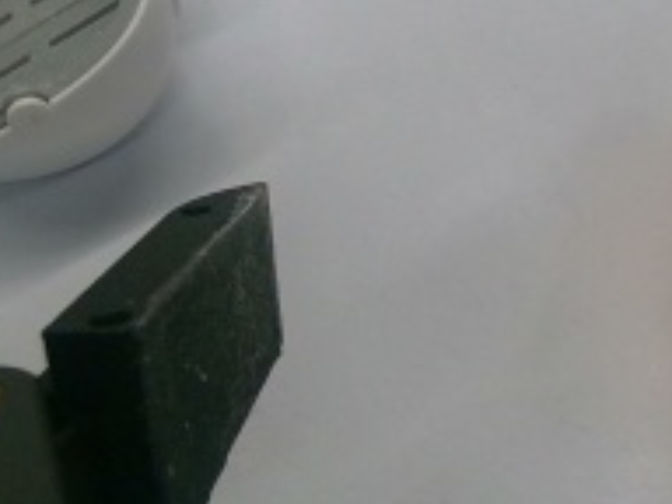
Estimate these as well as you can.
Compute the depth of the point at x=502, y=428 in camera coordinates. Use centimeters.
19.3 cm

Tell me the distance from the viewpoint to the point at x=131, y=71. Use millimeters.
206 mm

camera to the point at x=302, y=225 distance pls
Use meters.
0.227 m

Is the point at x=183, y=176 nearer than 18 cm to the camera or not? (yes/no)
no

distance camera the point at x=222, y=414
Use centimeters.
9.2 cm

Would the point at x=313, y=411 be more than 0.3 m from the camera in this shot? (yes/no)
no

